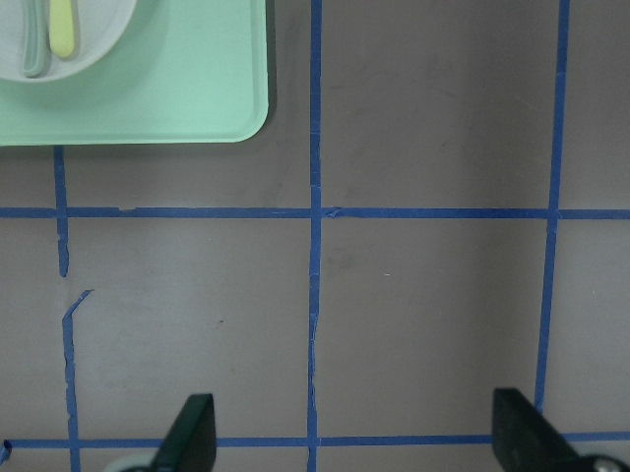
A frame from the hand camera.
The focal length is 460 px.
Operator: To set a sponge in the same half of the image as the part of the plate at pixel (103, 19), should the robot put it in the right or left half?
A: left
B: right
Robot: A
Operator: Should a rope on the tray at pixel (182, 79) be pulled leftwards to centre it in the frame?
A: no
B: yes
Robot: A
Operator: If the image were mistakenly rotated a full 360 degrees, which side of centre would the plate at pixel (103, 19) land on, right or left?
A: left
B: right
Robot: A
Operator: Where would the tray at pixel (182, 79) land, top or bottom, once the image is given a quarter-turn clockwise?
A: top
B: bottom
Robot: A
